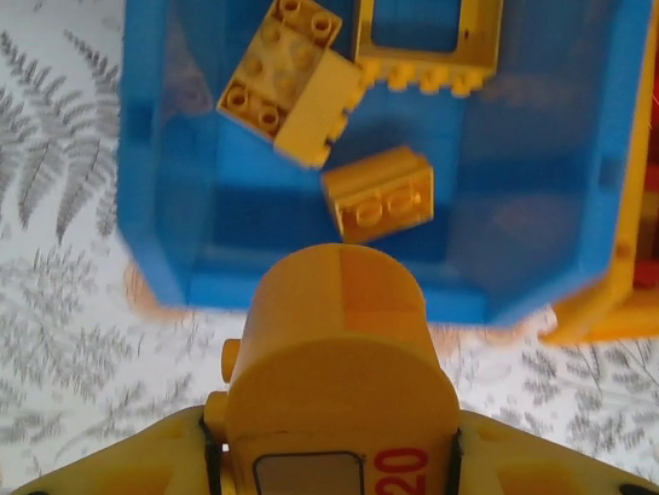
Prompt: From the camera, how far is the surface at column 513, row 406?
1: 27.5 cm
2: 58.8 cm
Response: 1: 27.5 cm

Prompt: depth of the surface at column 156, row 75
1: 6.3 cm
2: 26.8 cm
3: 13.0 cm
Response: 3: 13.0 cm

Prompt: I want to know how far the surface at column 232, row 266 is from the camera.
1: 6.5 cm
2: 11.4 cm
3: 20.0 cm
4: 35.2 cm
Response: 3: 20.0 cm

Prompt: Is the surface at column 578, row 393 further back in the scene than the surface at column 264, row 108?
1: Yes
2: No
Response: 1: Yes

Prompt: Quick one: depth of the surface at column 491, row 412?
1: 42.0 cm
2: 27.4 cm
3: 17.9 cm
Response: 2: 27.4 cm

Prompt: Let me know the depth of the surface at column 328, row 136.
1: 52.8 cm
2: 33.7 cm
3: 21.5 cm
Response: 3: 21.5 cm

